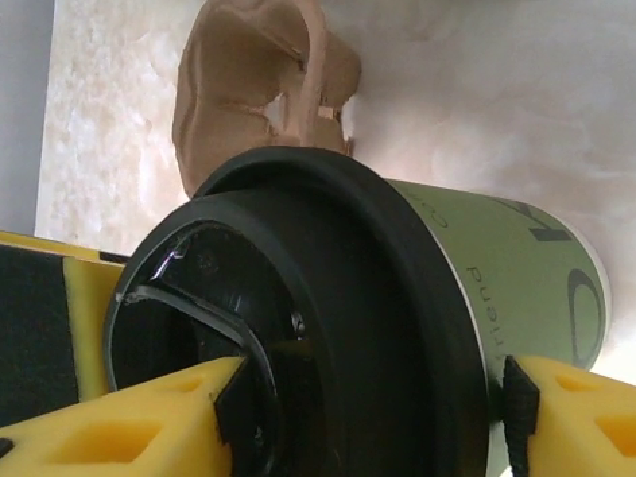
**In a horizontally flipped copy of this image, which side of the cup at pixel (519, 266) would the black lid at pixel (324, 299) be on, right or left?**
Right

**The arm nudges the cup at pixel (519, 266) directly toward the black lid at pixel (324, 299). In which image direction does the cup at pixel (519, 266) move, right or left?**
Left

